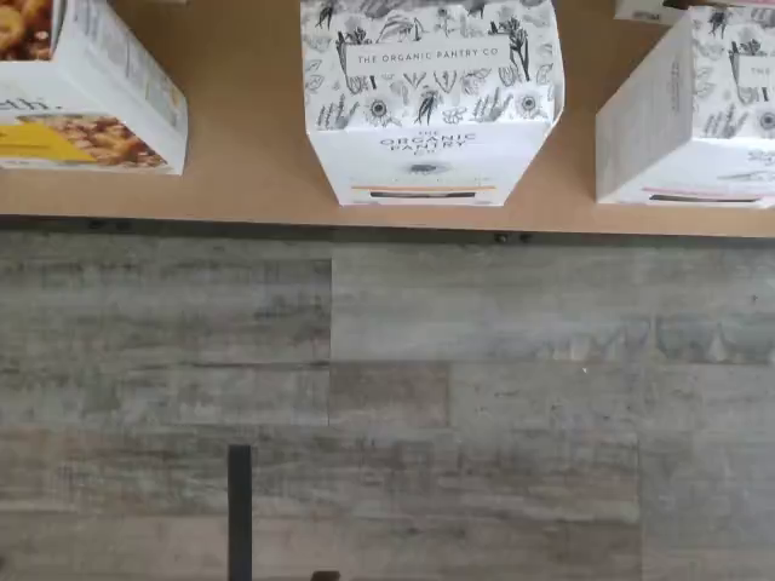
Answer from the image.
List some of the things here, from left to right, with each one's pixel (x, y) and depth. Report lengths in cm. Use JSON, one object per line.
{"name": "white cereal box", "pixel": [79, 91], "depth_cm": 36.9}
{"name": "white patterned box", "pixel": [408, 102], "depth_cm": 34.6}
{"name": "white patterned box", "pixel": [694, 125], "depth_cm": 35.0}

